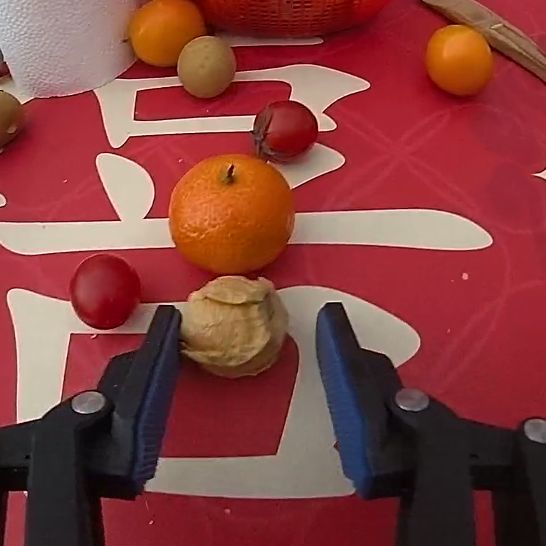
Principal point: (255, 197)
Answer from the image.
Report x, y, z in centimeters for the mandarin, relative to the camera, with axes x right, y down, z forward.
-0.4, 0.1, 11.9

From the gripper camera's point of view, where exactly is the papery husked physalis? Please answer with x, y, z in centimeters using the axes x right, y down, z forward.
-0.4, 3.0, 10.6

